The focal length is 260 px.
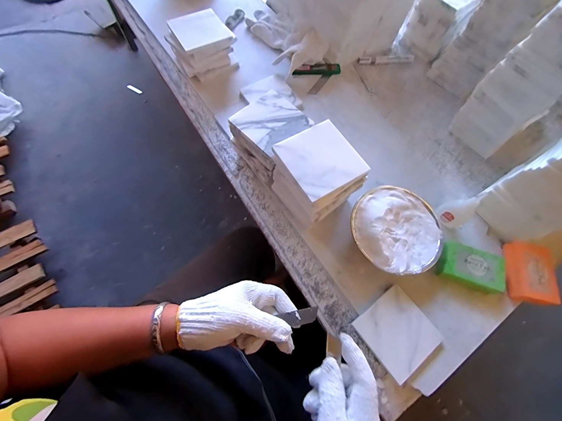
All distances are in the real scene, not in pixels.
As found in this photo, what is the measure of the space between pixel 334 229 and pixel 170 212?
3.688ft

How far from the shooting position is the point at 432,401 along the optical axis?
45.14 inches

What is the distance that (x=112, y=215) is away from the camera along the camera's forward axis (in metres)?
1.36

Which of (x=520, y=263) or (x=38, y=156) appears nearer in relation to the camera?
(x=520, y=263)

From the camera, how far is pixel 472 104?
0.52 metres

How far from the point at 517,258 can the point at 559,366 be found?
122.9cm

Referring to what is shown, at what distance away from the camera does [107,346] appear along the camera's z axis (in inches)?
11.26

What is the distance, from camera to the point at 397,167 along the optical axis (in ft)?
1.75

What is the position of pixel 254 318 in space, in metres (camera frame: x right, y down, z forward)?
(-0.031, 0.124, 0.299)

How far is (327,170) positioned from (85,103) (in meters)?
1.92

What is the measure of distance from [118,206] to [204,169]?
19.47 inches

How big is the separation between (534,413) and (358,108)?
148.0 cm

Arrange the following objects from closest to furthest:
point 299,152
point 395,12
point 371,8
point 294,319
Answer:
point 294,319 → point 299,152 → point 371,8 → point 395,12

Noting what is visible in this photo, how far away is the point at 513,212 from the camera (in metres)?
0.43

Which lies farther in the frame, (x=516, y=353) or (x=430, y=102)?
(x=516, y=353)

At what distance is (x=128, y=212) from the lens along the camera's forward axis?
137.9 cm

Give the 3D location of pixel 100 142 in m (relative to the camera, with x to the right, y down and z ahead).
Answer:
(-1.070, -0.404, 1.548)

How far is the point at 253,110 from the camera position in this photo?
1.416 ft

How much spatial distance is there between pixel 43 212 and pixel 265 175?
1.47 m

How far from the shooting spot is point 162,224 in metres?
1.34

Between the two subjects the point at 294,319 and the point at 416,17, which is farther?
the point at 416,17

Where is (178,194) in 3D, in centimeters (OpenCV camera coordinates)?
(-55.2, -8.5, 139.9)

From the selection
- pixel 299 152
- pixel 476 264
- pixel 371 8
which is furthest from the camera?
pixel 371 8
